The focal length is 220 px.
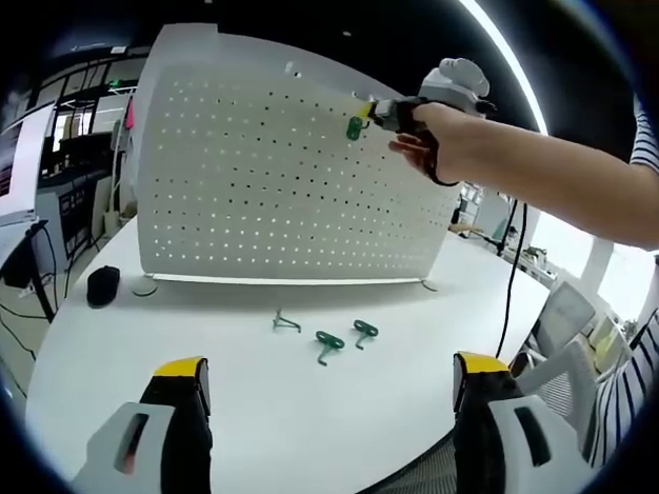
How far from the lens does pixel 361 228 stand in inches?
17.70

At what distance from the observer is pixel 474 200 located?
11.097ft

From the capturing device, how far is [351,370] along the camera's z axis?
0.886 feet

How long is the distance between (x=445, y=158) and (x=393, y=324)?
1.025 ft

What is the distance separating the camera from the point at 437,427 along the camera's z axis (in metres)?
0.188

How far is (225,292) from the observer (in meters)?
0.354

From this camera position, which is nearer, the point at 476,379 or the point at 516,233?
the point at 476,379

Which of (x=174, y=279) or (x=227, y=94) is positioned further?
(x=174, y=279)

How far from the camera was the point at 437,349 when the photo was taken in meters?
0.342

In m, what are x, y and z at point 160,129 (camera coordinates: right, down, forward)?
(-0.253, -0.181, 0.228)

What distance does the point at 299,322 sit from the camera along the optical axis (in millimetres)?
339

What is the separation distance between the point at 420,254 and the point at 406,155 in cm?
36.4

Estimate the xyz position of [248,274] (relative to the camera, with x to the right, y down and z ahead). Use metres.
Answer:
(-0.149, 0.050, 0.393)

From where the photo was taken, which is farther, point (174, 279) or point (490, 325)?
point (490, 325)

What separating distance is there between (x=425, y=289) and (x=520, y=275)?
4.125ft

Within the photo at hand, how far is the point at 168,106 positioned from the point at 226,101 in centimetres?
9.5

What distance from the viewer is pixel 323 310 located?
0.386 meters

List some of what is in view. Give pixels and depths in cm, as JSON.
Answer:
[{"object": "board", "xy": [275, 173], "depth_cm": 33.7}, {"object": "white table", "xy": [254, 395], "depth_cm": 19.7}, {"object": "white perforated metal pegboard", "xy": [254, 173], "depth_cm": 32.3}]
